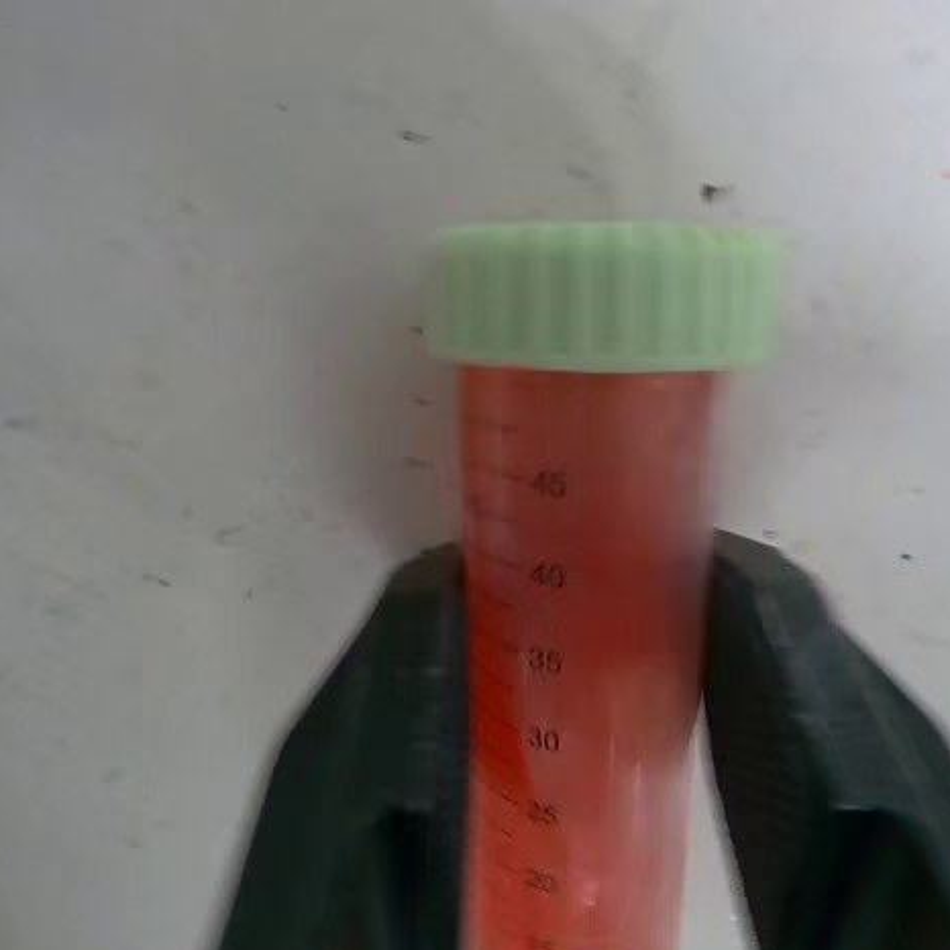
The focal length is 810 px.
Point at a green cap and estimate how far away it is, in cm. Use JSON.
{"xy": [545, 296], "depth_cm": 6.9}
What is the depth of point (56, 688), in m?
0.109
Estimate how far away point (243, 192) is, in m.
0.090
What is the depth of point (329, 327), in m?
0.096
